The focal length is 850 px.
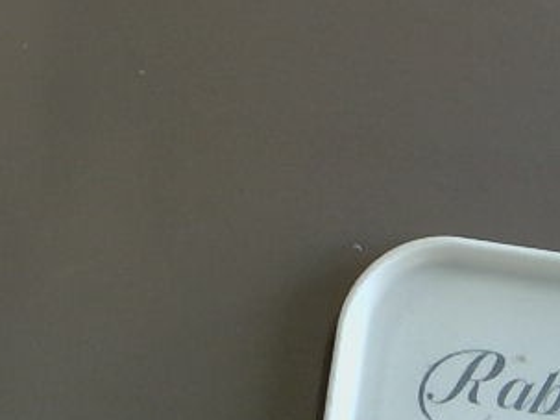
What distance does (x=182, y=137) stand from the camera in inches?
11.78

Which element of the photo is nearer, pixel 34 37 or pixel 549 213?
pixel 549 213

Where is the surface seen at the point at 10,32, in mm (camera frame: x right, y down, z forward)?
(-96, -64, 308)

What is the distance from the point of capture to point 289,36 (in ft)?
0.966

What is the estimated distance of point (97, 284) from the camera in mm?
303

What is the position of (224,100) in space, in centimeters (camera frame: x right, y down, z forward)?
(-1.9, -3.8, 29.7)

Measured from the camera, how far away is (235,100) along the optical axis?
29.7 centimetres

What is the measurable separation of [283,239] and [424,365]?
6.3cm

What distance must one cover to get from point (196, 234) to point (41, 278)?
5.7 cm

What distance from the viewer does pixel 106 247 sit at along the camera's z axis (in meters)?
0.303

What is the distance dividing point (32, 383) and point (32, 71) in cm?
10.9

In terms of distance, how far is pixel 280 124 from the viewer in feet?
0.967

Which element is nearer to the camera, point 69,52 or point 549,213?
point 549,213

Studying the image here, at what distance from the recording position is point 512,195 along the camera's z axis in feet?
0.931

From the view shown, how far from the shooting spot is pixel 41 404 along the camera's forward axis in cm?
30.5

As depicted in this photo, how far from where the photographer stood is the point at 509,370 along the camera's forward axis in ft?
0.924

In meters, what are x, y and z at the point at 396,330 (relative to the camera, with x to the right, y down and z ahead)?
(0.039, 0.040, 0.286)

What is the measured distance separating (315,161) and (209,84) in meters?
0.046

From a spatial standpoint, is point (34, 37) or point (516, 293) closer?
point (516, 293)

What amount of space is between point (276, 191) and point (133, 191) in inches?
1.97

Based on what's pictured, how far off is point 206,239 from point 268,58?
6.6 centimetres
